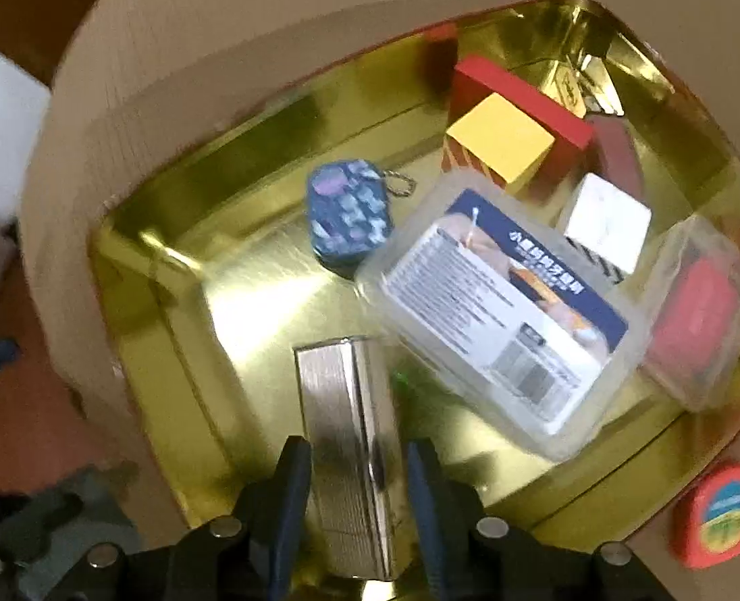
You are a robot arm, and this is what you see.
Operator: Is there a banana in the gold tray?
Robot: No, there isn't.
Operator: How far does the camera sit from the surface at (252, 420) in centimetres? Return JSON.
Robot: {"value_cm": 15.3}
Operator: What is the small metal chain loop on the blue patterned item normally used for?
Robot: Attaching it to keys or a bag
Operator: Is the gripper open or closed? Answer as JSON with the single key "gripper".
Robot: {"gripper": "open"}
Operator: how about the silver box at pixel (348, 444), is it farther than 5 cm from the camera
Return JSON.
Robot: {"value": true}
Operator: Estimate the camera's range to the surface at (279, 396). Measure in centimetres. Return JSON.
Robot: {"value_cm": 15.4}
